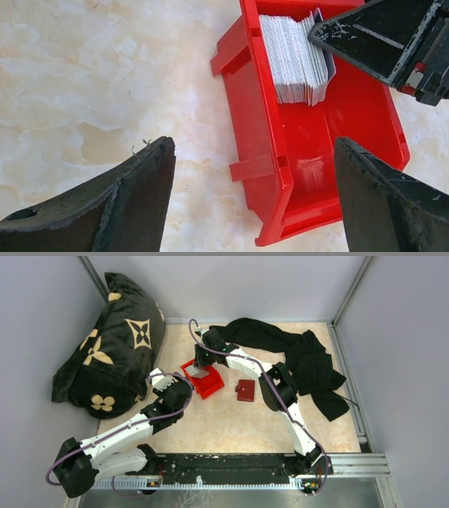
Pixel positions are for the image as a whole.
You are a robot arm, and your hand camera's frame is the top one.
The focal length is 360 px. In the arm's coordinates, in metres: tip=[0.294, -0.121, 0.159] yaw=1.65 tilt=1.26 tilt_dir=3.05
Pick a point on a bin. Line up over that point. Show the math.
Bin: at (252, 108)
Spot straight below the gripper: (163, 184)
Offset right in the picture ≈ 0.048 m
Offset up in the picture ≈ 0.052 m
Picture right, in the arm's axes = (cos(yaw), sin(yaw)) = (cos(1.65), sin(1.65)) = (-0.079, 0.997)
Picture up, in the arm's axes = (-sin(yaw), cos(yaw)) = (-0.997, -0.079)
Move = offset right × picture right + offset up × picture up = 0.048 × (-0.079, 0.997) + 0.052 × (-0.997, -0.079) = (-0.056, 0.044) m
New position = tip + move = (0.294, -0.121) + (-0.056, 0.044) = (0.238, -0.077) m
Distance to move = √((-0.056)² + 0.044²) = 0.071 m
Lined up before the move (within 0.02 m)? 0.071 ≥ 0.02, so no
